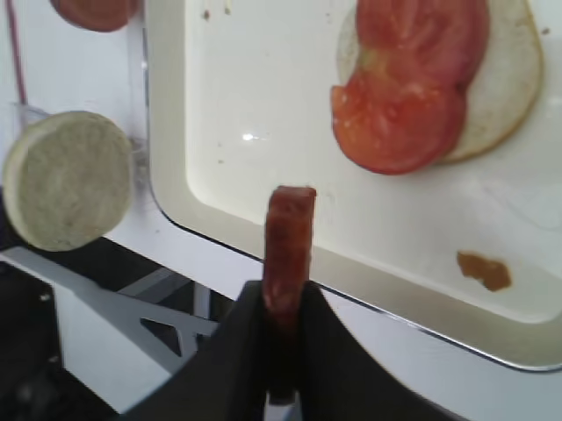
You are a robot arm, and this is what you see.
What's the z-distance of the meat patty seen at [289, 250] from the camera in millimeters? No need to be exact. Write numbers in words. one hundred three millimetres
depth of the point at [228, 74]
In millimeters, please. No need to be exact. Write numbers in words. two hundred fifty-nine millimetres
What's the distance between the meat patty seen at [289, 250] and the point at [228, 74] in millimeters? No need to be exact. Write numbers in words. one hundred eighty-two millimetres
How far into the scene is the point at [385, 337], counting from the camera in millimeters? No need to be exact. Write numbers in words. two hundred fifty-seven millimetres
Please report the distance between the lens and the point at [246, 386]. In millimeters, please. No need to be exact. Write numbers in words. seventy-six millimetres
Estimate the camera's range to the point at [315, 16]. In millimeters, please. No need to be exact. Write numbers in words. two hundred twenty-two millimetres
